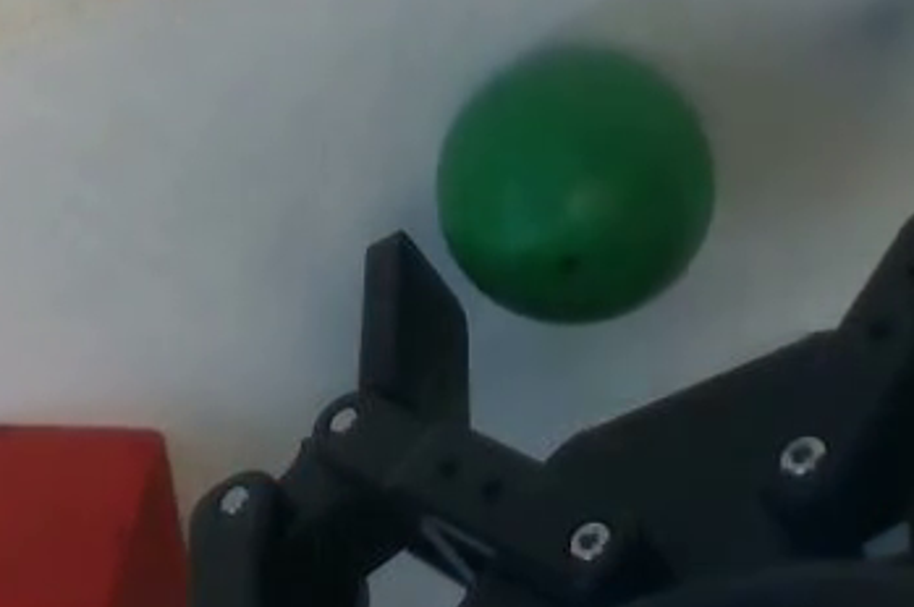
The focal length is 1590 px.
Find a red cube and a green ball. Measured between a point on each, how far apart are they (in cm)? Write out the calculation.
Red cube: pixel (19, 595), depth ≈ 29.3 cm
Green ball: pixel (574, 181), depth ≈ 23.2 cm
Offset in the image plane ≈ 12.0 cm
Depth offset = 29.3 - 23.2 = 6.1 cm
Distance = √(offset in the image plane² + depth offset²) = √(12.0² + 6.1²) = 13.5 cm
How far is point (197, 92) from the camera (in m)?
0.271
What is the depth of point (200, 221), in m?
0.289
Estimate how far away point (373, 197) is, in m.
0.283
